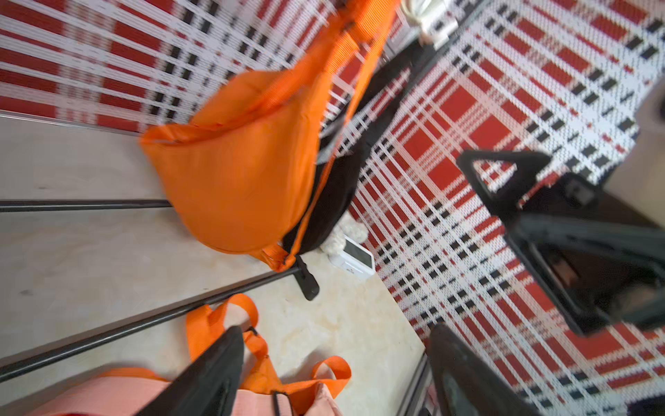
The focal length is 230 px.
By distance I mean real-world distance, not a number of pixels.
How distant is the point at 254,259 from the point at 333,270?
21.8 centimetres

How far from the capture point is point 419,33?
0.983ft

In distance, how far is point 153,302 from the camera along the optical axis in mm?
324

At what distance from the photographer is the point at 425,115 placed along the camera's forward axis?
0.694 meters

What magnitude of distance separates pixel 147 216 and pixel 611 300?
53.7cm

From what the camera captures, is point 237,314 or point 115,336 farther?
point 237,314

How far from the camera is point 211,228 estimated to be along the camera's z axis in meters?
0.346

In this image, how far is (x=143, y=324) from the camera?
0.298 m

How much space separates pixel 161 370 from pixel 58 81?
0.465 meters

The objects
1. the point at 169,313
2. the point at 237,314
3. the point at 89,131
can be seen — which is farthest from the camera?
the point at 89,131

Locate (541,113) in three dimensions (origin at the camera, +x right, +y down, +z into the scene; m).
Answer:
(0.484, -0.203, 0.549)

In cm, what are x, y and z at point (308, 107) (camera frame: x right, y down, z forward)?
(-2.9, -9.8, 24.9)

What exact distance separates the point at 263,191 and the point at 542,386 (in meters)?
0.790

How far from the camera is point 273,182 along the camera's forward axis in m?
0.287

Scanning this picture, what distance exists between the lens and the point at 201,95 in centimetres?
53.3

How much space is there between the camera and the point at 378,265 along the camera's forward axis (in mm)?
799

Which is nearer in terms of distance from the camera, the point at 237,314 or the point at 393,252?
the point at 237,314

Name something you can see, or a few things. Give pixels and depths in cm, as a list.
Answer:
- orange bag (245,172): 29.8 cm
